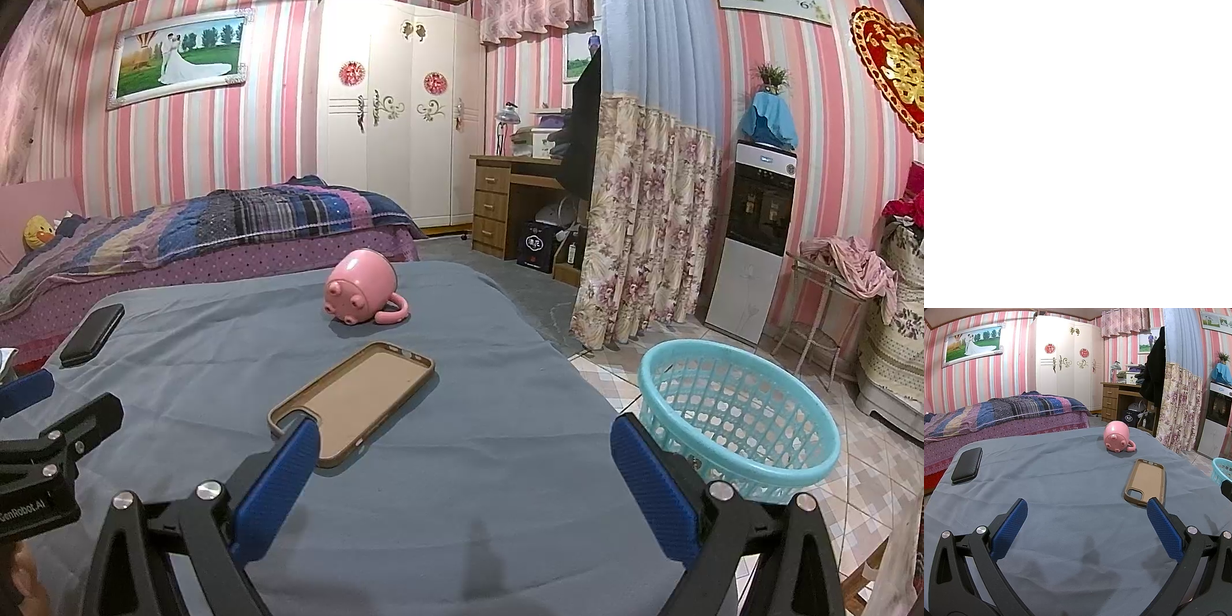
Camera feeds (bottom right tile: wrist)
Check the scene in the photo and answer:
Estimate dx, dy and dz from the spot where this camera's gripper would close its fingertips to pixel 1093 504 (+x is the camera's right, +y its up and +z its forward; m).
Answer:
(0.018, -0.040, 0.108)

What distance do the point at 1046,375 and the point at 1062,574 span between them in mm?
2783

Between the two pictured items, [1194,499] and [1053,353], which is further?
[1053,353]

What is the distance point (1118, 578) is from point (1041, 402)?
1314 millimetres

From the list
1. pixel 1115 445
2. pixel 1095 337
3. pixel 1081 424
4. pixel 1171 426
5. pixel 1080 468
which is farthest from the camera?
pixel 1095 337

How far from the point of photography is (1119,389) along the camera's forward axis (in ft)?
7.074

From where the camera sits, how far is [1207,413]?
49.42 inches

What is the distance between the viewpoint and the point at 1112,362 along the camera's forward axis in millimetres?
2585

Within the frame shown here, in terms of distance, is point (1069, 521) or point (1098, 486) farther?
point (1098, 486)

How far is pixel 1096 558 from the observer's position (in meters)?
0.155

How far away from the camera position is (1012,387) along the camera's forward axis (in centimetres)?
254.4

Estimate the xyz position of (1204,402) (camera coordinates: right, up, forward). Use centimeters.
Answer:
(174.2, 82.9, 132.3)

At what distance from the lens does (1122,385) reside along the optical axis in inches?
82.88

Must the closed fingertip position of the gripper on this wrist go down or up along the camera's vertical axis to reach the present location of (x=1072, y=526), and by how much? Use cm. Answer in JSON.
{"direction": "down", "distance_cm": 6.3}

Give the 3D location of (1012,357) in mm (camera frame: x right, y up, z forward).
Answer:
(-1389, 2102, 2206)

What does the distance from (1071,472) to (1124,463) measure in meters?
0.132

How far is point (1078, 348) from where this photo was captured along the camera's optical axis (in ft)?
7.533

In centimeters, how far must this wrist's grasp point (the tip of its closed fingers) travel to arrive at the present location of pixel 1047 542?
10.4

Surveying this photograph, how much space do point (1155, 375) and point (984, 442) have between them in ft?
5.993

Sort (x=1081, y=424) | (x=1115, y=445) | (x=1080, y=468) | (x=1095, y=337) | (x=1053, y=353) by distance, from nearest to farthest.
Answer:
(x=1080, y=468)
(x=1115, y=445)
(x=1081, y=424)
(x=1053, y=353)
(x=1095, y=337)

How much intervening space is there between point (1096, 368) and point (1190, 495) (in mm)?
3273

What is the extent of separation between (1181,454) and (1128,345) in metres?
2.341

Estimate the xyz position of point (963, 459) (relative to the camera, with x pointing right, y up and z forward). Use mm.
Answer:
(-343, 4, 338)

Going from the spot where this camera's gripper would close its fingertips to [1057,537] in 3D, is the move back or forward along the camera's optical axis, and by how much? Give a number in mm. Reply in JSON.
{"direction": "forward", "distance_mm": 54}

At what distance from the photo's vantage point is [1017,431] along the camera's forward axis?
110.4 centimetres

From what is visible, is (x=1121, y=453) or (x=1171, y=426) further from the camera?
(x=1171, y=426)

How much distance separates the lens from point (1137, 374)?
179.3cm
